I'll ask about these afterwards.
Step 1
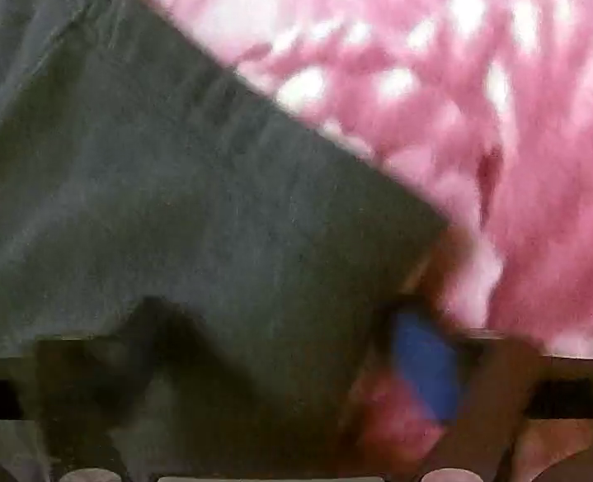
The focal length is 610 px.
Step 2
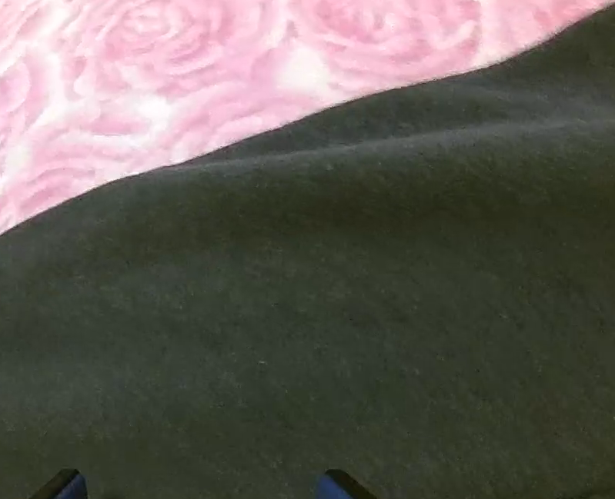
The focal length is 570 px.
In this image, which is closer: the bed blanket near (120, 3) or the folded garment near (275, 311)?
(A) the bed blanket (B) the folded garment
(B) the folded garment
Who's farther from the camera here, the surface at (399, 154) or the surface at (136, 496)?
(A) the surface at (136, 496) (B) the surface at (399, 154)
(B) the surface at (399, 154)
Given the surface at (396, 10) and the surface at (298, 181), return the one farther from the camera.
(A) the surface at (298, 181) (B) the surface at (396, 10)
(B) the surface at (396, 10)
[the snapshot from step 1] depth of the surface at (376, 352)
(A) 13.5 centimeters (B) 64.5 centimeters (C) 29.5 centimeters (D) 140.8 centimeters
(A) 13.5 centimeters
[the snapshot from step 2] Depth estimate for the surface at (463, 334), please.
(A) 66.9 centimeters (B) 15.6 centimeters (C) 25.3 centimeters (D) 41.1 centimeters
(B) 15.6 centimeters
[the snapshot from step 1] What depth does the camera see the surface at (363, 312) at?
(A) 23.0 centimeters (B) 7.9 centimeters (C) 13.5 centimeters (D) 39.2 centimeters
(C) 13.5 centimeters
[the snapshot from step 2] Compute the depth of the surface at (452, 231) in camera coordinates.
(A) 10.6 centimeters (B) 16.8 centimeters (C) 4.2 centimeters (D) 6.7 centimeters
(B) 16.8 centimeters
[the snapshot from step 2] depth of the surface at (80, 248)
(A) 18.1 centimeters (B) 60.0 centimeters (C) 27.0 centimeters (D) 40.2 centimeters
(A) 18.1 centimeters
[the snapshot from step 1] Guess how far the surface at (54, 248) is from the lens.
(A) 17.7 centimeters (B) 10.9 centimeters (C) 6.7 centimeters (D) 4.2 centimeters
(A) 17.7 centimeters
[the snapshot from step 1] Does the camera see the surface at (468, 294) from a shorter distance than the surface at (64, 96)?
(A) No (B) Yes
(B) Yes
